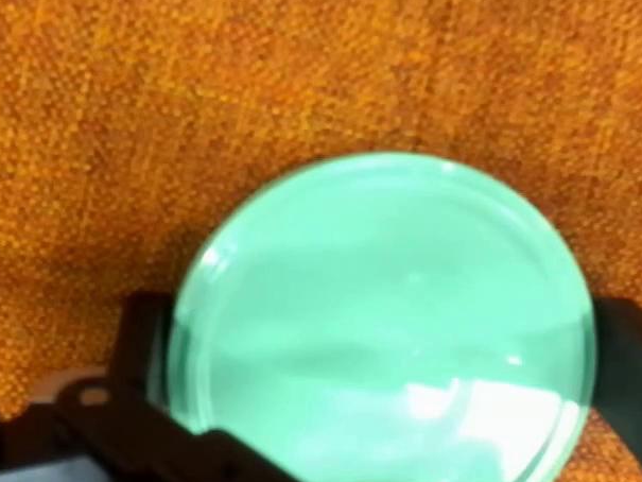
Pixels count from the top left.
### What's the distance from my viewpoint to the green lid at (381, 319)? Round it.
Approx. 15 centimeters.

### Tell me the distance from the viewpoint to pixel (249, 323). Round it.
Approx. 15 centimeters.

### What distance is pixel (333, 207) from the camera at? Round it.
Approx. 15 centimeters.

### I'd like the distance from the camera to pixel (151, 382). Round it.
Approx. 12 centimeters.

